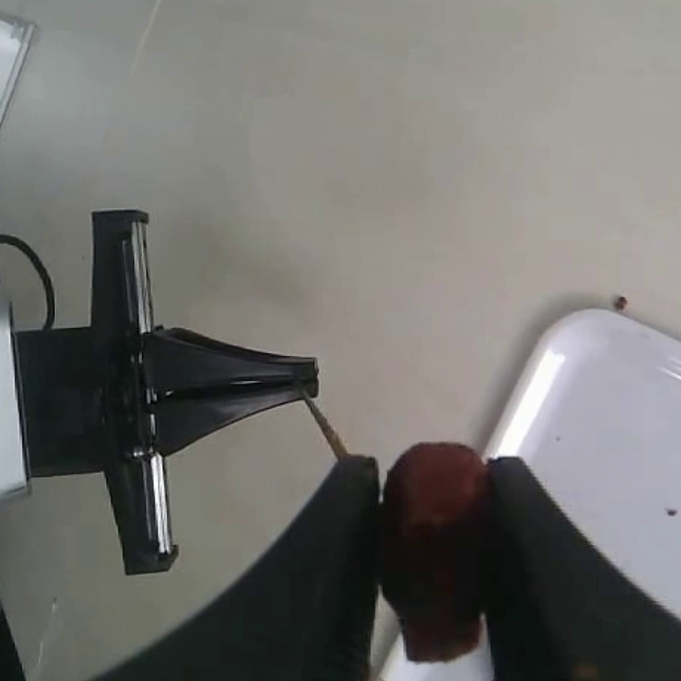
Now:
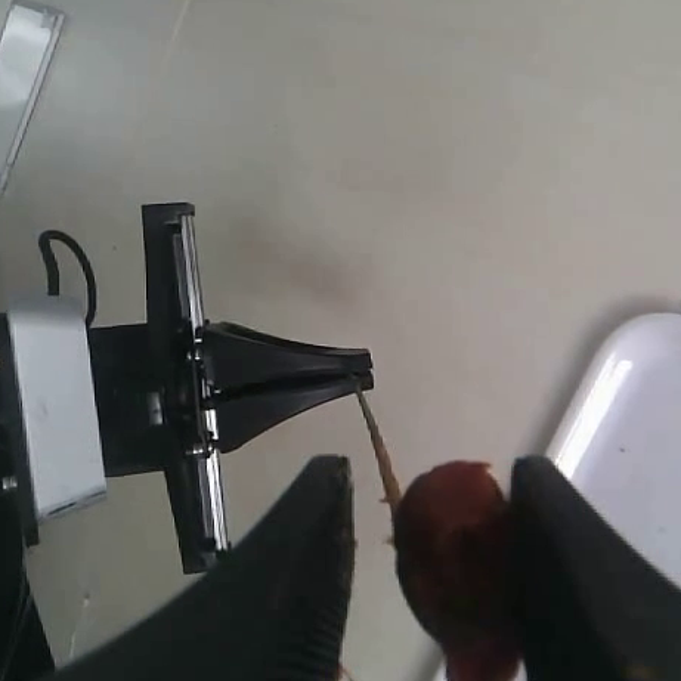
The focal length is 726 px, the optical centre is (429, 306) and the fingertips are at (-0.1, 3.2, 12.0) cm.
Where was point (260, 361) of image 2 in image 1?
[205, 366]
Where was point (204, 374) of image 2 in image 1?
[144, 378]
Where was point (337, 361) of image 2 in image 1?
[284, 368]
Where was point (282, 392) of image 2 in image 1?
[227, 397]
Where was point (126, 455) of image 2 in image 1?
[60, 455]
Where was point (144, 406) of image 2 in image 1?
[81, 409]
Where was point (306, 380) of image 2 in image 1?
[252, 386]
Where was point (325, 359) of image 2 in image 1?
[273, 366]
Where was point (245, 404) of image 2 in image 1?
[188, 408]
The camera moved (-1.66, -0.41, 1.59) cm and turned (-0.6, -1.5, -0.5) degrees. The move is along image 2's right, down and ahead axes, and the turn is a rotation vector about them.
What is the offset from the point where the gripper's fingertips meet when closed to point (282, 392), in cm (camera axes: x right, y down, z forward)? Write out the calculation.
Match in image 1: (227, 397)
Lens distortion: small
Corrected for the turn = (227, 397) rotated by (0.6, 1.5, 0.5) degrees = (247, 387)
Parallax in x = 247 − 282 = -35 px
Pixels from centre = 247 − 429 = -182 px
Depth = (focal length × move right − pixels from centre × move ahead) / parallax = (726 × (-1.66) − (-182) × 1.59) / (-35) = (-1205.16 − (-289.38)) / (-35) = -915.78 / (-35) = 26.2 cm
Right of the camera = (x − centre x) × depth / focal length = (282 − 429) × 26.2 / 726 = -5.3 cm
Down from the camera = (y − centre y) × depth / focal length = (392 − 306) × 26.2 / 726 = 3.1 cm
Offset = (right, down, depth) − fingertips = (-5.3, 3.1, 26.2) − (-0.1, 3.2, 12.0) = (-5.2, -0.1, 14.2) cm
Between the fingers? no
